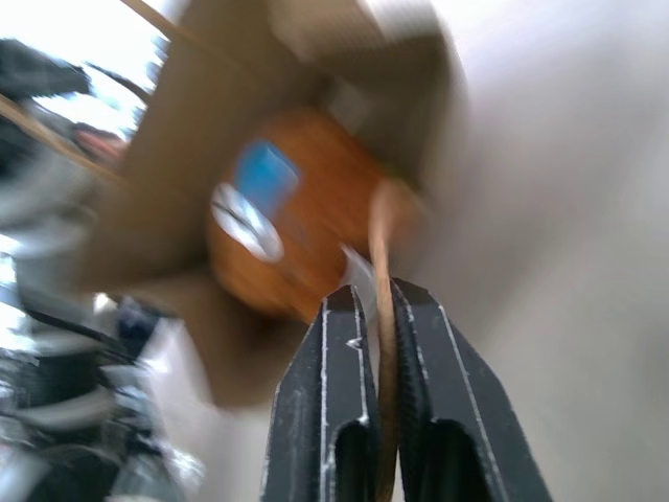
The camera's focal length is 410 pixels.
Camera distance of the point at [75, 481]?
It's 0.293m away.

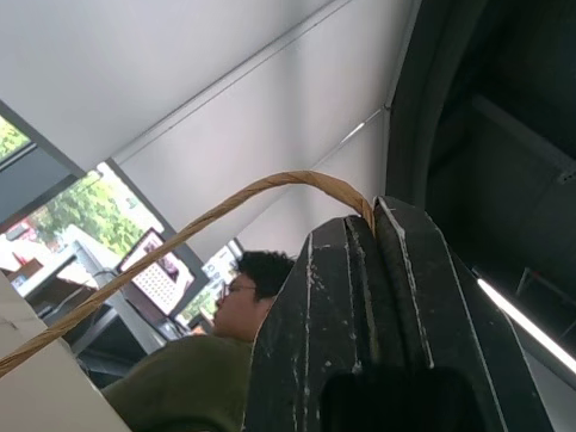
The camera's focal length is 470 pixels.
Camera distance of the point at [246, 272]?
It's 1.063m away.

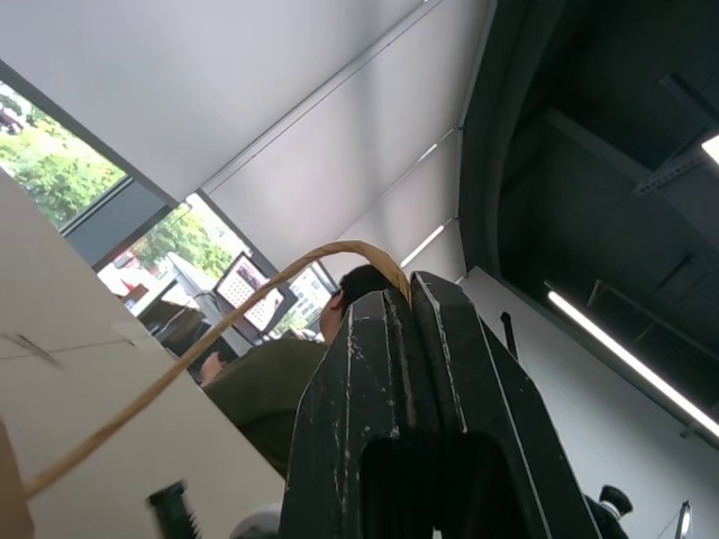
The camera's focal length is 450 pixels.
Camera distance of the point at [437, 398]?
It's 0.063m away.

